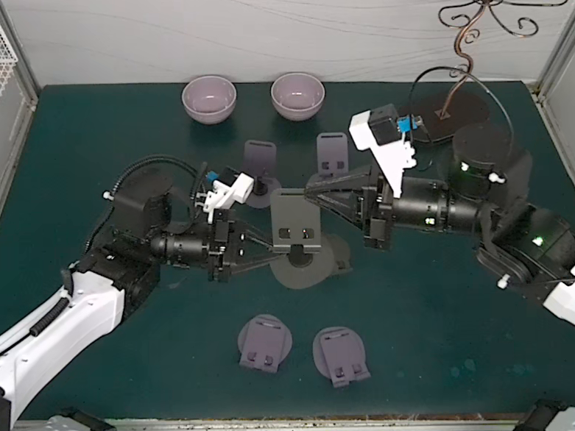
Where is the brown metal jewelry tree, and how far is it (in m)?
(448, 113), 1.166 m
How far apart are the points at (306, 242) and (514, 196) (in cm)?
24.5
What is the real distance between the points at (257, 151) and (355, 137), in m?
0.453
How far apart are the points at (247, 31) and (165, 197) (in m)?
0.585
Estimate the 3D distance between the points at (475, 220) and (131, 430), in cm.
62.0
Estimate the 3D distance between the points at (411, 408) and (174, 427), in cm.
36.1
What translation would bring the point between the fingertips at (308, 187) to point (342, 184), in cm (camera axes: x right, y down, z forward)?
3.6, -0.6, -3.3
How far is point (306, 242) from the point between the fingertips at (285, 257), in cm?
6.5
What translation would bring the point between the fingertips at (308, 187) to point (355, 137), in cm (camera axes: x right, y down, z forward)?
4.4, -5.8, -7.4
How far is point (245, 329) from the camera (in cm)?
88.2
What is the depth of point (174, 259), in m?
0.680
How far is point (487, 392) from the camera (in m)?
0.810
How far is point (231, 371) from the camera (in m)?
0.834
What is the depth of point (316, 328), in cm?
88.6
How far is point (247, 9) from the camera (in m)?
1.116
